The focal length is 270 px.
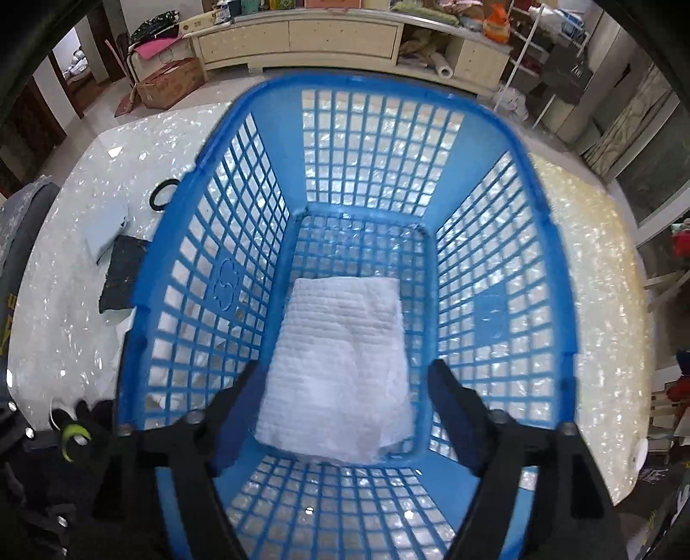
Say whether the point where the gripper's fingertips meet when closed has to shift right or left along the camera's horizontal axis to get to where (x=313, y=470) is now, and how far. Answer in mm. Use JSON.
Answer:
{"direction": "left", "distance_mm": 25}

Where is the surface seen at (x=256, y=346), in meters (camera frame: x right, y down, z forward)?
(-0.069, 0.041, 0.190)

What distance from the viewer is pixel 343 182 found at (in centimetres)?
20.3

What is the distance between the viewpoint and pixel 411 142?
0.522 ft

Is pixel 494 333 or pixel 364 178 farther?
pixel 364 178

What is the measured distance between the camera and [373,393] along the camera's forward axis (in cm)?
15.9

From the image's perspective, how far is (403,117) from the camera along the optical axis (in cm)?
14.5

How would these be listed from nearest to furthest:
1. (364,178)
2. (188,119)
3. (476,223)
(476,223) → (364,178) → (188,119)

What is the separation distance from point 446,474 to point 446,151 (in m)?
0.227

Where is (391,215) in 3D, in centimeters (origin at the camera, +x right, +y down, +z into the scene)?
(4.2, -7.3, 24.0)

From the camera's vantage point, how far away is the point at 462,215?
7.39 inches

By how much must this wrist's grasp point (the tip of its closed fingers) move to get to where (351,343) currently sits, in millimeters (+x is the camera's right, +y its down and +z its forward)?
(1, -4, 39)

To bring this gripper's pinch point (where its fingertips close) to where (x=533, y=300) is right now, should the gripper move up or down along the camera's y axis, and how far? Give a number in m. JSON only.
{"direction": "up", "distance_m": 0.033}

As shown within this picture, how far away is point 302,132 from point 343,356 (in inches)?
6.09

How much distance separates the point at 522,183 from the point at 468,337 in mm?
110

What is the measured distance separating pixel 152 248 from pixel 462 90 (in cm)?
172.8

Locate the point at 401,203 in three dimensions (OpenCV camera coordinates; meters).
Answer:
(0.048, -0.080, 0.223)

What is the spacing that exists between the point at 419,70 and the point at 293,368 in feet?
5.154

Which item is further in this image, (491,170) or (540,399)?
(491,170)

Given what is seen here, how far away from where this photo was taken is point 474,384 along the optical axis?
154 millimetres

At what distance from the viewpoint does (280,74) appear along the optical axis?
1.052 meters

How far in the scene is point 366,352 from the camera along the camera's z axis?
167mm

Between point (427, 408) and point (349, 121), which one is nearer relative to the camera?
point (349, 121)

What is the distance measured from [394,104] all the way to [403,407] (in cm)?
20.1

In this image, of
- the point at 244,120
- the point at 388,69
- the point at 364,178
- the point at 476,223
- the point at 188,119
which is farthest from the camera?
the point at 388,69

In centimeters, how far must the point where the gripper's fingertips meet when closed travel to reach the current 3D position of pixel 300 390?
5.2

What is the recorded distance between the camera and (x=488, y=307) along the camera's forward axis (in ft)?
0.505
